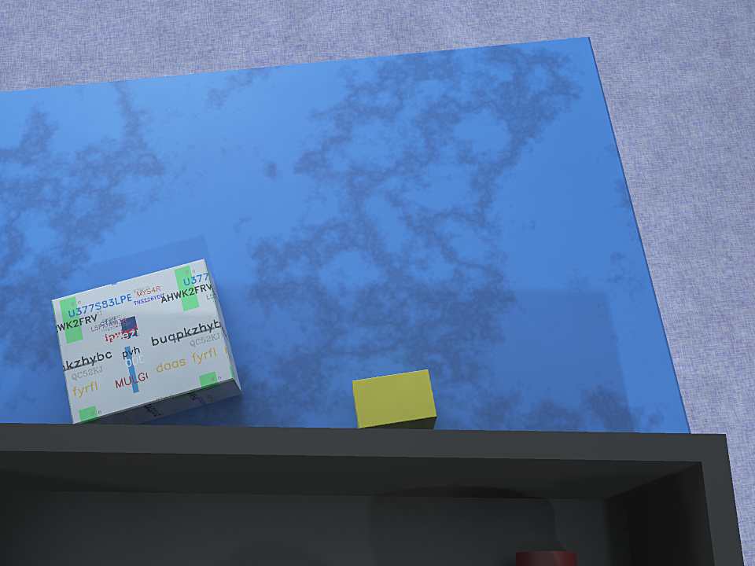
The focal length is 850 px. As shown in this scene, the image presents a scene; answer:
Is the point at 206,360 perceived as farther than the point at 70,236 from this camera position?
No

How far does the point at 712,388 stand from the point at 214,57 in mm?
995

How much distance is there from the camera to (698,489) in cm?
36.2

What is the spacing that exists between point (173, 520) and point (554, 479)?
206 mm

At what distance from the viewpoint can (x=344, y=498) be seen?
467 millimetres

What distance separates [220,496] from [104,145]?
0.793 ft

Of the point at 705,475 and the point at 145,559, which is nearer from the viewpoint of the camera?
the point at 705,475

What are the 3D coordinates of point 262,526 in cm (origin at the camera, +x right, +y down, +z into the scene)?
(-6.2, 13.2, 46.2)

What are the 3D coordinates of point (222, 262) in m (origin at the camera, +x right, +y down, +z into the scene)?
(-0.095, -0.013, 0.523)

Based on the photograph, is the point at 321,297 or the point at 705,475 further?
the point at 321,297

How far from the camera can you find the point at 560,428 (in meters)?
0.48

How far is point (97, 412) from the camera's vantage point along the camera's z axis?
455mm

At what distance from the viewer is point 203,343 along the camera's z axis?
1.542ft

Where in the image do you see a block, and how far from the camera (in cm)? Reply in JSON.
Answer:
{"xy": [395, 402], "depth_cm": 45.8}

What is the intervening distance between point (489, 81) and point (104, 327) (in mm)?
295

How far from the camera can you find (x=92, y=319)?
475mm

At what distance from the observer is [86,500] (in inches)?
18.37

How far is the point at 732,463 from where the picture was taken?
48.96 inches
